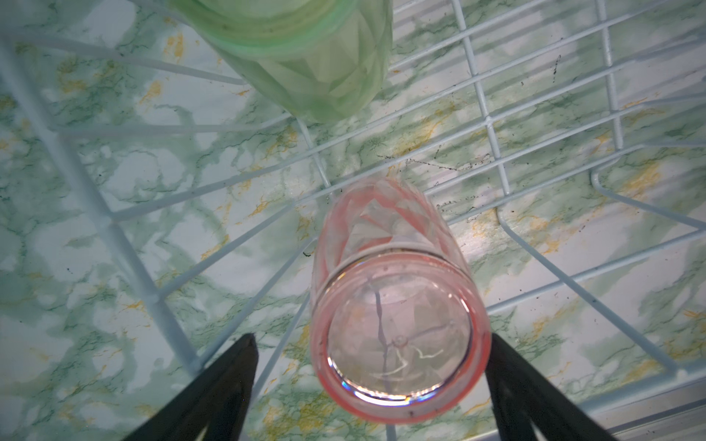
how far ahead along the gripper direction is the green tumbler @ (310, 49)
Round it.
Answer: 2 cm
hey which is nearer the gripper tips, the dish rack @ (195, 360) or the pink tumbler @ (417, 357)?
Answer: The pink tumbler
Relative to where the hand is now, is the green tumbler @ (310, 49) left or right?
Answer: Left
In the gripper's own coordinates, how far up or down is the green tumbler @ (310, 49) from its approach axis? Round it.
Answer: Up 9 cm
